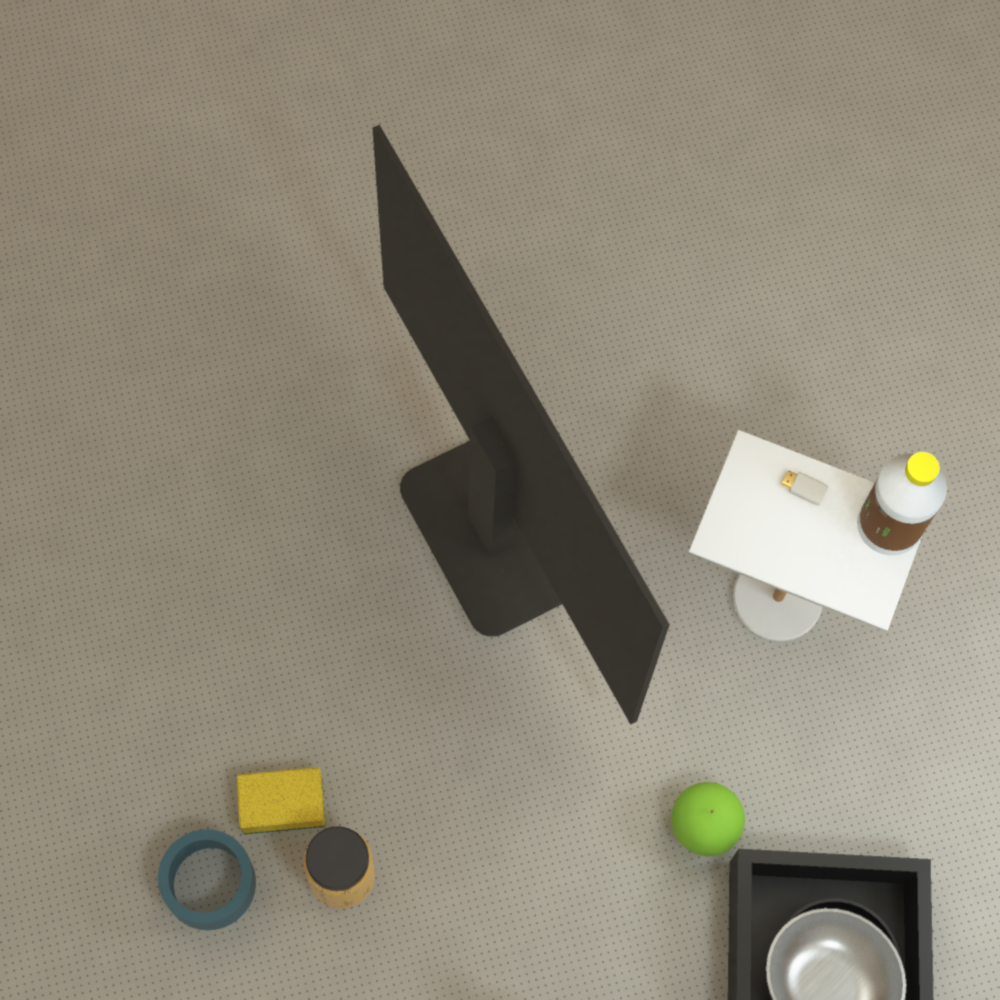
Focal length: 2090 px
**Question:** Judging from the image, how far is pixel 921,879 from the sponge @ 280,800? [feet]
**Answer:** 2.2 feet

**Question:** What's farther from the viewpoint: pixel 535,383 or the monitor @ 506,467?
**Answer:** Pixel 535,383

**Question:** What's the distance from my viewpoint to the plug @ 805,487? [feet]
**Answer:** 7.0 feet

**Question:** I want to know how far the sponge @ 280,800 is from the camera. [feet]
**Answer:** 7.3 feet

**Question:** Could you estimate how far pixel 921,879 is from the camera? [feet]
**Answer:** 7.1 feet

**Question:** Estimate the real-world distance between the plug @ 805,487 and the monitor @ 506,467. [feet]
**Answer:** 1.0 feet

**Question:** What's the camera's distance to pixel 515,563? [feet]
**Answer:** 7.7 feet

